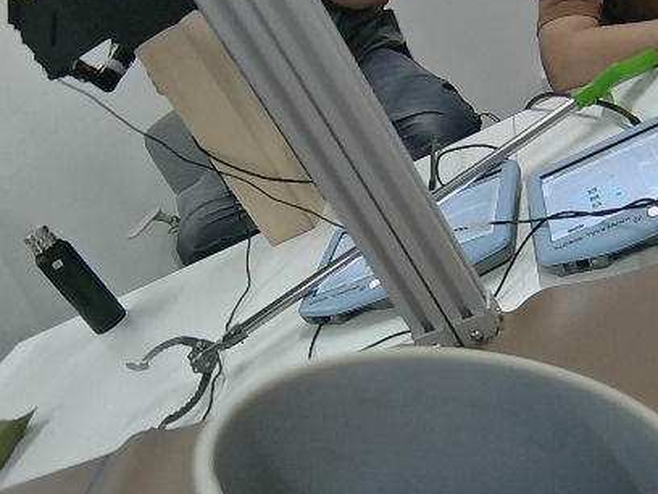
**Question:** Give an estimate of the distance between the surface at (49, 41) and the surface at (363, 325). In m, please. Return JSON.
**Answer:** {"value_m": 0.72}

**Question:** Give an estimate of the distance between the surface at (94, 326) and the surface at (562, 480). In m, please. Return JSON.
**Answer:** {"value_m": 1.37}

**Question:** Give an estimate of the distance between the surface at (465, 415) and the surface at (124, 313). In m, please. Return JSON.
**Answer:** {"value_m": 1.36}

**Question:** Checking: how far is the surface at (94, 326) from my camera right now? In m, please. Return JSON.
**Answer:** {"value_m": 1.43}

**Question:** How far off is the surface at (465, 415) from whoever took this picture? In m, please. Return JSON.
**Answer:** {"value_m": 0.17}

